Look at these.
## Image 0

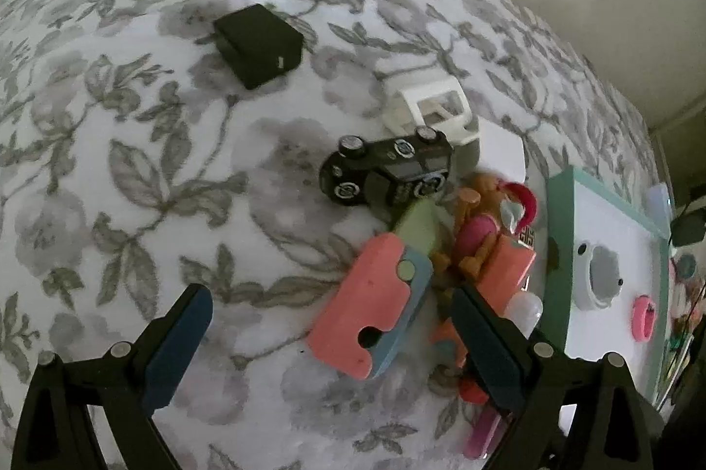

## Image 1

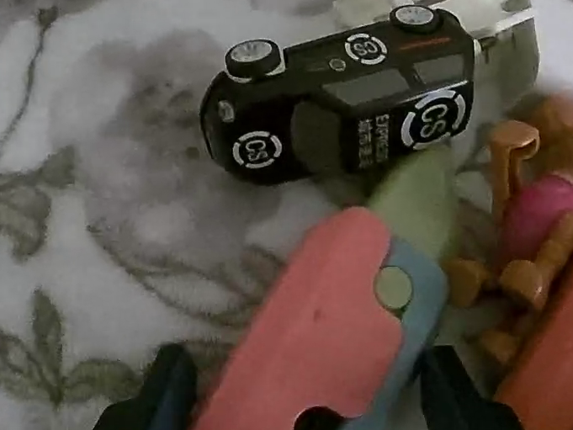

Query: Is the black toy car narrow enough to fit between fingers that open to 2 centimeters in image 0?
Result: Nope
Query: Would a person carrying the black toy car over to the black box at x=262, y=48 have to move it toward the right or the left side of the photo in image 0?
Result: Left
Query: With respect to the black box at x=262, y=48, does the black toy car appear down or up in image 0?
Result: Down
